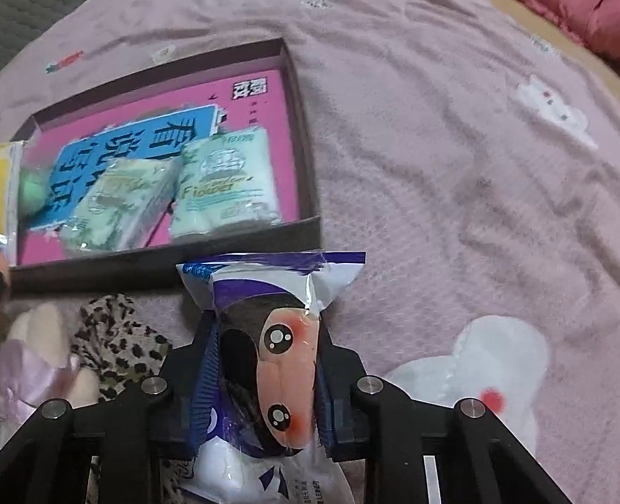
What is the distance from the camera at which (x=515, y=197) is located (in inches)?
7.23

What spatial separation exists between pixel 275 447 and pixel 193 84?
31.0 cm

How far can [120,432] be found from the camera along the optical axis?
57mm

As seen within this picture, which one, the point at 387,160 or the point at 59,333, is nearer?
the point at 59,333

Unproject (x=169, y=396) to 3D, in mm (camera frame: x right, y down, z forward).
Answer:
(-33, 36, 72)

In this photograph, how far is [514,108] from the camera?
0.228 meters

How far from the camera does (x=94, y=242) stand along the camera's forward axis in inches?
5.95

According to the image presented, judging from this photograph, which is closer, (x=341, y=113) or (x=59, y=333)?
(x=59, y=333)

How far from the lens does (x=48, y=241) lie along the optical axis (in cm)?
18.6

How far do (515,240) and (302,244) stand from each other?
0.403ft

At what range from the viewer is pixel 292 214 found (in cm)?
17.3

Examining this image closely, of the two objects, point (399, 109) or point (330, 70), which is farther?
point (330, 70)

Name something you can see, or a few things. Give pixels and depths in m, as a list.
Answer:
- purple-and-white wipes packet (271, 350): 0.094 m
- leopard-print cloth (120, 340): 0.125 m

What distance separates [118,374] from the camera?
0.117 meters

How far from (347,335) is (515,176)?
15.3cm

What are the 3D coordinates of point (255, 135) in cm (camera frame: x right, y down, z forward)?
(-3.0, -6.5, 18.1)

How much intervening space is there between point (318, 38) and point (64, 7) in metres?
1.048

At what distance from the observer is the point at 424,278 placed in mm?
160
